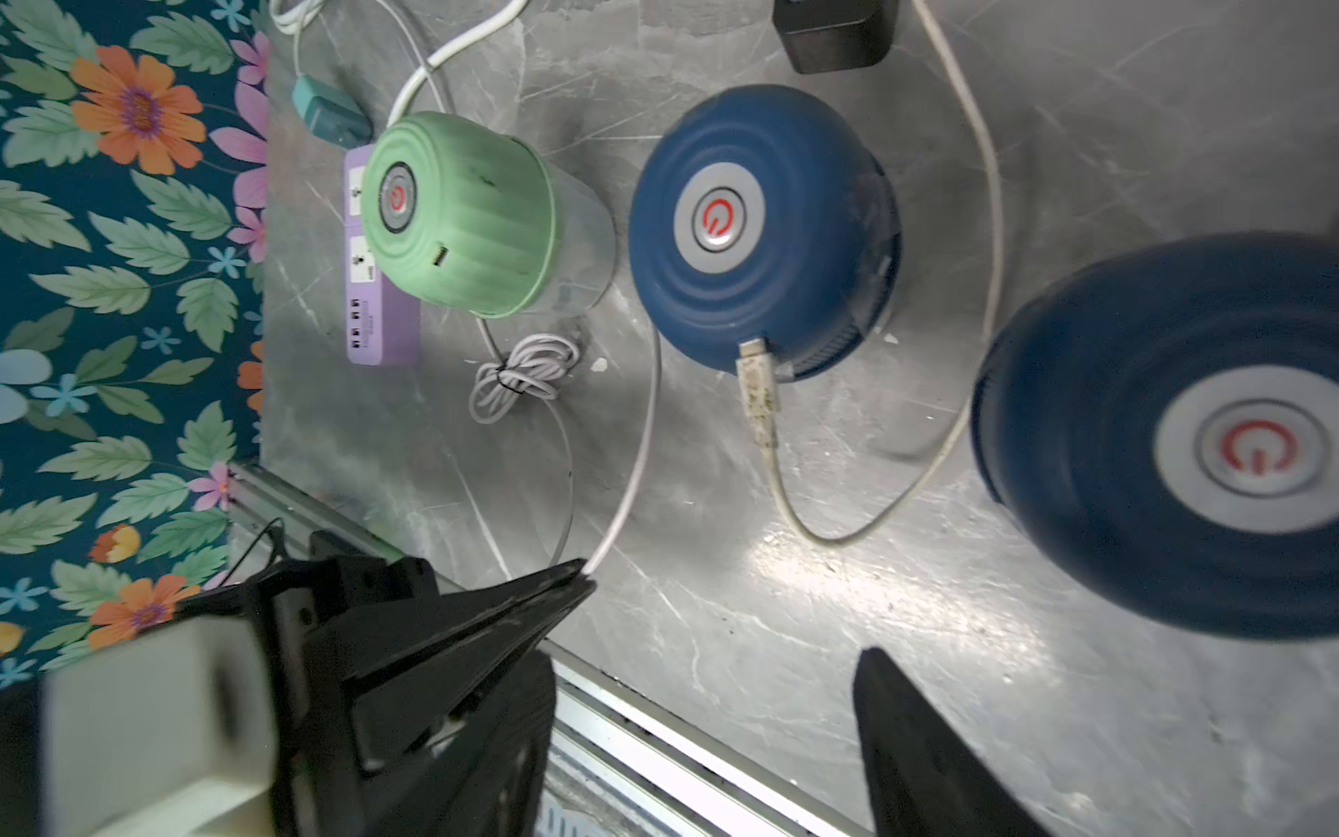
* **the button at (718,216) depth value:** 14 centimetres
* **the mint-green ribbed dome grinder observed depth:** 21 centimetres
